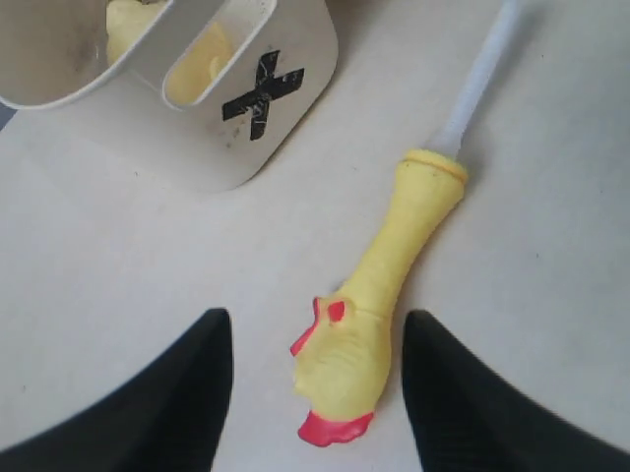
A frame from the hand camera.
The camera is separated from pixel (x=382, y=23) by 34.4 centimetres.
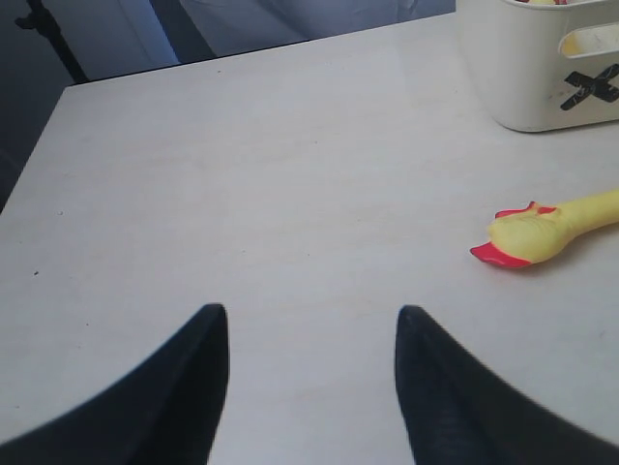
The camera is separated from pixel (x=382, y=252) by 43.1 centimetres.
